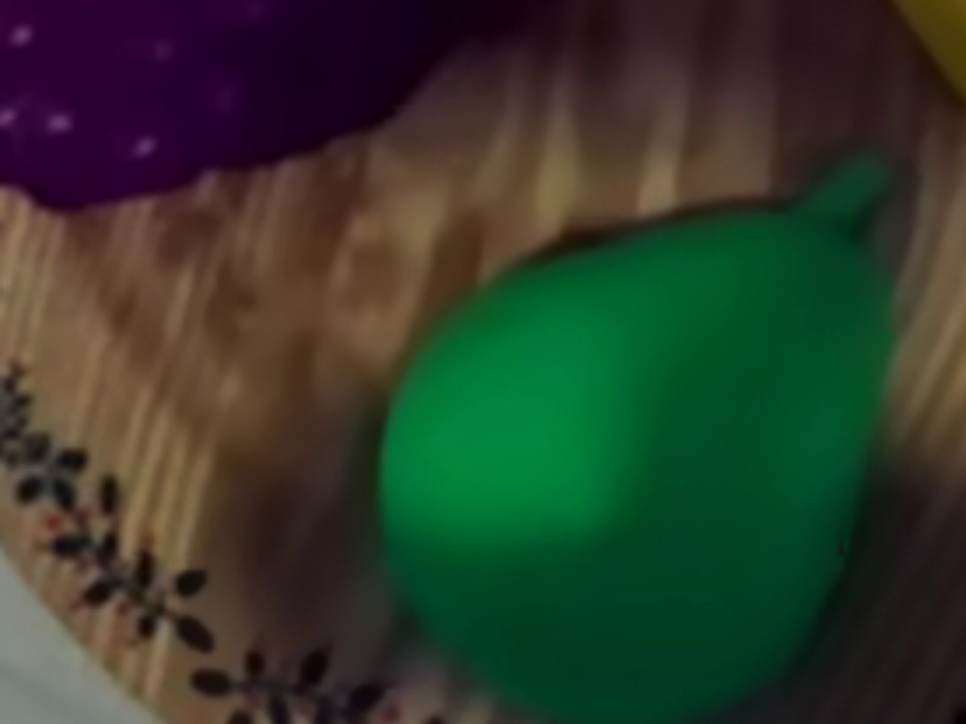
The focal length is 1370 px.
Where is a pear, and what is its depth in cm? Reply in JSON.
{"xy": [645, 463], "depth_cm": 16.5}
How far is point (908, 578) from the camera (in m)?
0.204
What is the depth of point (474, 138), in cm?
21.8
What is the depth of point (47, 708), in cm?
27.9
